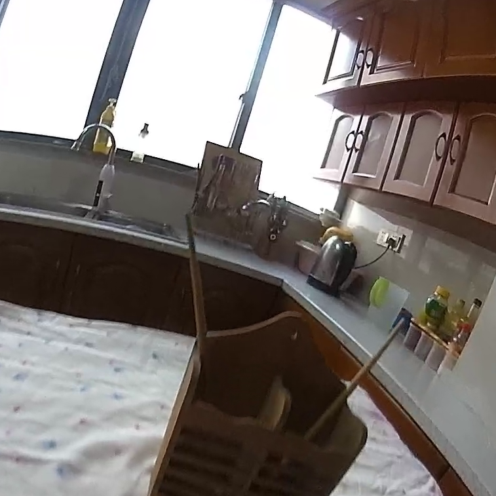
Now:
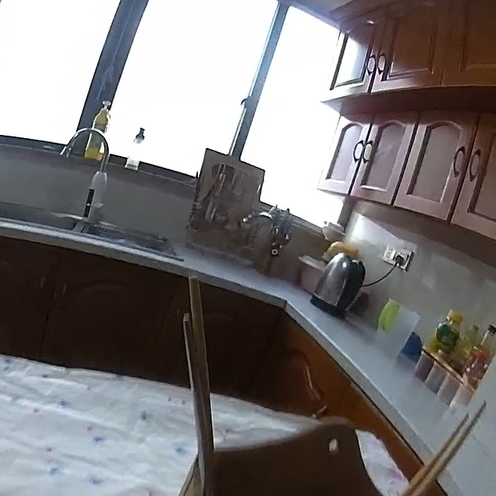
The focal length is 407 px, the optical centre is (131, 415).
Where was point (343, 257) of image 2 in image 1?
[336, 239]
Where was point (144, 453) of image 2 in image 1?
[155, 381]
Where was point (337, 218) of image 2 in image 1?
[333, 205]
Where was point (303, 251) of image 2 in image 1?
[300, 236]
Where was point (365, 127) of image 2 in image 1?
[356, 118]
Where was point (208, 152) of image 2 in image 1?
[209, 144]
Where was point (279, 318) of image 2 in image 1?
[277, 295]
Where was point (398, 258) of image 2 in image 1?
[390, 241]
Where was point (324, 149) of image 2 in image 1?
[319, 140]
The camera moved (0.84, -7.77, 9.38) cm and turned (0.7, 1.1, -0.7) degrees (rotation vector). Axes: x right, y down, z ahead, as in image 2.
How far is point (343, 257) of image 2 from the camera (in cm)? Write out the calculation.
Same point in image 1: (336, 239)
Lens distortion: too large to triangulate
Depth ≈ 118.9 cm
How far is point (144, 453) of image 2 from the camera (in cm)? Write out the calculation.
Same point in image 1: (155, 381)
Lens distortion: small
Corrected for the turn = (155, 381) rotated by (-0.7, -1.1, 0.7) degrees = (148, 386)
Disparity in y = 386 − 453 = -67 px
Pixels from centre = 386 − 415 = -29 px
Depth = (focal length × move down − pixels from centre × move ahead) ÷ disparity = (407 × (-7.77) − (-29) × 9.38) ÷ (-67) = (-3162.39 − (-272.02)) ÷ (-67) = -2890.37 ÷ (-67) = 43.1 cm
